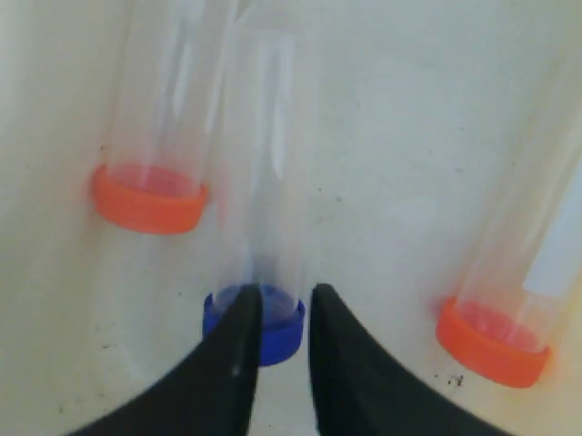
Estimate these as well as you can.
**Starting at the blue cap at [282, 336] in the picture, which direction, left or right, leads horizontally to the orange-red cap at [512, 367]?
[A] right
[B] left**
[A] right

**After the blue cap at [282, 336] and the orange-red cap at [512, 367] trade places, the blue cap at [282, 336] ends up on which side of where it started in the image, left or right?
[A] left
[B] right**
[B] right

